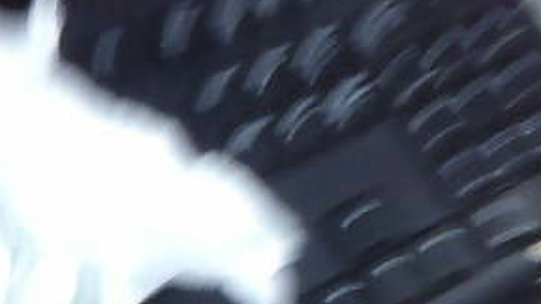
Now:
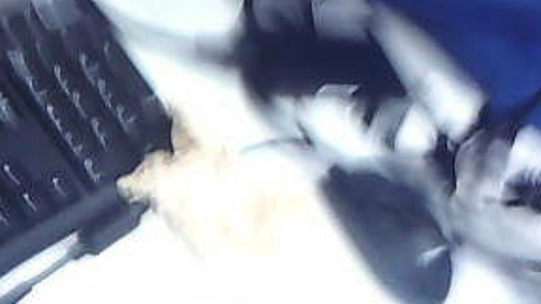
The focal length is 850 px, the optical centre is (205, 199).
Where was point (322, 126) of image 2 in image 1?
out of view
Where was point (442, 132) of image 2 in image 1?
out of view
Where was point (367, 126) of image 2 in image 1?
out of view
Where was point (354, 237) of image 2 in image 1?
out of view
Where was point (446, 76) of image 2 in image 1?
out of view
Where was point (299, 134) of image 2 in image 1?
out of view
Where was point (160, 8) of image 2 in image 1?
out of view
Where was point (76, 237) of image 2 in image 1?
out of view
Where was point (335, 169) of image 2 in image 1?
out of view
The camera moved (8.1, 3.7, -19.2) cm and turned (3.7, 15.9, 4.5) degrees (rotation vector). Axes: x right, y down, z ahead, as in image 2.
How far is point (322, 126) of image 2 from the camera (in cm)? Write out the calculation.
In image 1: out of view, so can't triangulate
Depth by eye: about 58.8 cm
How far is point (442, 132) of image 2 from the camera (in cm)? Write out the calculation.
In image 1: out of view, so can't triangulate
Depth by eye: about 64.0 cm
